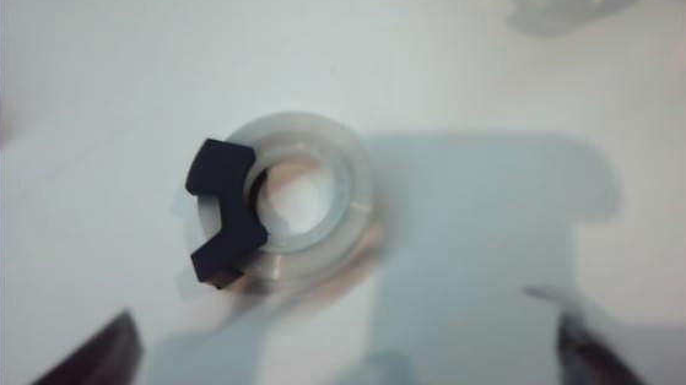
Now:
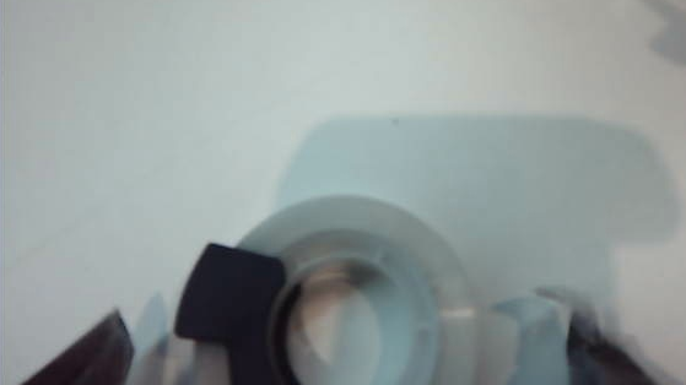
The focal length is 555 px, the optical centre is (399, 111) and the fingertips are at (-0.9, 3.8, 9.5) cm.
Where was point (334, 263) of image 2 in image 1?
[287, 153]
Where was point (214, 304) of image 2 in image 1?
[210, 173]
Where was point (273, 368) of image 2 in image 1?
[247, 209]
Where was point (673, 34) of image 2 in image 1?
[523, 15]
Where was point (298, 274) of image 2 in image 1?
[264, 159]
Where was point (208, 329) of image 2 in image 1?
[206, 186]
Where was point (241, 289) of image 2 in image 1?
[227, 165]
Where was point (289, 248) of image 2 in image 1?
[258, 141]
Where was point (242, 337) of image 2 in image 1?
[228, 191]
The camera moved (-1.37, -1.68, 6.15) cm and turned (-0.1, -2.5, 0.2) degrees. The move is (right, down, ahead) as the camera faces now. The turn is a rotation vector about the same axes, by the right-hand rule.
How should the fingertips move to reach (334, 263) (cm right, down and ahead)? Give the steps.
In image 1: (287, 153)
Lens distortion: small
Without the rotation = (287, 153) rotated by (0.1, 2.5, -0.2) degrees = (312, 152)
Parallax in y = 152 - 263 = -111 px
Pixels from centre = 152 - 111 = 41 px
Depth = (focal length * move down - pixels from centre * move ahead) / parallax = (555 * (-1.68) - 41 * 6.15) / (-111) = (-932.4 - 252.15) / (-111) = -1184.55 / (-111) = 10.7 cm
Right of the camera = (x - centre x) * depth / focal length = (334 - 399) * 10.7 / 555 = -1.3 cm
Down from the camera = (y - centre y) * depth / focal length = (263 - 111) * 10.7 / 555 = 2.9 cm
Offset = (right, down, depth) - fingertips = (-1.3, 2.9, 10.7) - (-0.9, 3.8, 9.5) = (-0.4, -0.9, 1.2) cm
Between the fingers? maybe
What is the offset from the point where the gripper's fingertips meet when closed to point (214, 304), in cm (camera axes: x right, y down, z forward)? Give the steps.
In image 1: (210, 173)
Lens distortion: small
Without the rotation = (210, 173) rotated by (0.1, 2.5, -0.2) degrees = (237, 172)
Parallax in y = 172 - 304 = -132 px
Pixels from centre = 172 - 111 = 61 px
Depth = (focal length * move down - pixels from centre * move ahead) / parallax = (555 * (-1.68) - 61 * 6.15) / (-132) = (-932.4 - 375.15) / (-132) = -1307.55 / (-132) = 9.9 cm
Right of the camera = (x - centre x) * depth / focal length = (214 - 399) * 9.9 / 555 = -3.3 cm
Down from the camera = (y - centre y) * depth / focal length = (304 - 111) * 9.9 / 555 = 3.4 cm
Offset = (right, down, depth) - fingertips = (-3.3, 3.4, 9.9) - (-0.9, 3.8, 9.5) = (-2.4, -0.4, 0.4) cm
Between the fingers? maybe
